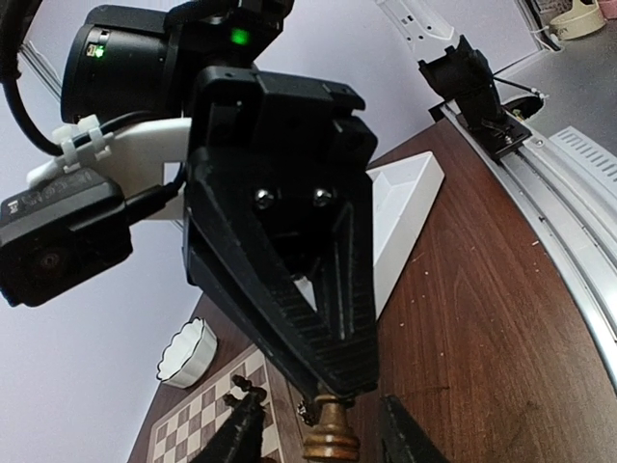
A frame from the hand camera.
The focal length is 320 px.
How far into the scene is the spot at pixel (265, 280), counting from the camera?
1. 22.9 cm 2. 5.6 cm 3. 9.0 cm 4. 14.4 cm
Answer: 3.
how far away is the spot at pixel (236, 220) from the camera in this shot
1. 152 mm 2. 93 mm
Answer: 2.
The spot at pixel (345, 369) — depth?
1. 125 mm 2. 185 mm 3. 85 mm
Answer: 3.
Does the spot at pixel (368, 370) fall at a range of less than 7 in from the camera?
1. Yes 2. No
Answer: 1.
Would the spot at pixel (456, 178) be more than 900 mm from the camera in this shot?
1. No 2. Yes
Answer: 1.
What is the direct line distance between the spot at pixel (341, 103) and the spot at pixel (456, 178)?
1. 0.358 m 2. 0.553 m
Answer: 1.
